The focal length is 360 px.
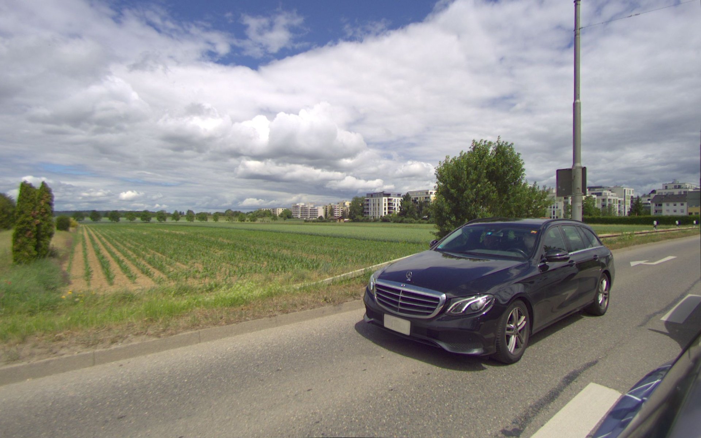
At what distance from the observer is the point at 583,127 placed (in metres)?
15.9

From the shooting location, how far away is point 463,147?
37.7 ft

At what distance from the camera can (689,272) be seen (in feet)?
31.8

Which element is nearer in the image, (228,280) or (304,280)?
(228,280)

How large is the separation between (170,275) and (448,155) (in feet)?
38.2

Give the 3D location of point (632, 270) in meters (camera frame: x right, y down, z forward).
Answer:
(7.86, 1.46, 9.96)

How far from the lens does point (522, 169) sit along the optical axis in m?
10.8

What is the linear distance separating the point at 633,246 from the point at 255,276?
16820 mm

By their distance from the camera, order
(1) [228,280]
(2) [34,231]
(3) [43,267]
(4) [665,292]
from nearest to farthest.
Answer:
(4) [665,292] < (1) [228,280] < (3) [43,267] < (2) [34,231]

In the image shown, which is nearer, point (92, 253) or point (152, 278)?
point (152, 278)

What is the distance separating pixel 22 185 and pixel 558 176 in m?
24.8

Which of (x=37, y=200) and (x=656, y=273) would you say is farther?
(x=37, y=200)

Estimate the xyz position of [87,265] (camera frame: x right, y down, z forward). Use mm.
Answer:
(-13617, 2565, 19083)

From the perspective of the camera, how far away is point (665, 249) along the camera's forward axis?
628 inches

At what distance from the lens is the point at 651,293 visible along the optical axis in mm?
7086

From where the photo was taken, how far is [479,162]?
10.3m

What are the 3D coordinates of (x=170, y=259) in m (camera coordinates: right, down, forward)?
(-9.72, 2.38, 20.06)

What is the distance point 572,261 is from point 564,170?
14.4m

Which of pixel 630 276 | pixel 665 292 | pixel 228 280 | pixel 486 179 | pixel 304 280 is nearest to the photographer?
pixel 665 292

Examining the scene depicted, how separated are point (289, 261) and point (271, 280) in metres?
5.52

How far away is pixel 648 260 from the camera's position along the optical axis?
1214cm

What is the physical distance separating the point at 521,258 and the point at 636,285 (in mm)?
4368

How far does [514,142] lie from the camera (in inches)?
412
